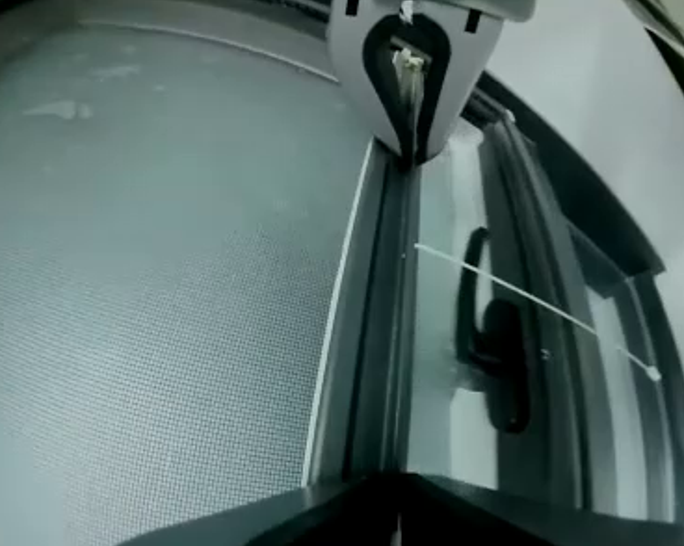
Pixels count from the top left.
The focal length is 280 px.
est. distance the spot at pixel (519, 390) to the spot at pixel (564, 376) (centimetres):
3.7
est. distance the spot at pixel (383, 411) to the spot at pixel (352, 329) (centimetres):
4.1
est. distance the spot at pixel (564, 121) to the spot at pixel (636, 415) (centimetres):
72.4
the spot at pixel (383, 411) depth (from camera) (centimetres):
11.4
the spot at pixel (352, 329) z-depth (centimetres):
13.1
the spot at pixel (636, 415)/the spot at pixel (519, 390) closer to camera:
spot at pixel (519, 390)
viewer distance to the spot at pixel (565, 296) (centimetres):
19.2
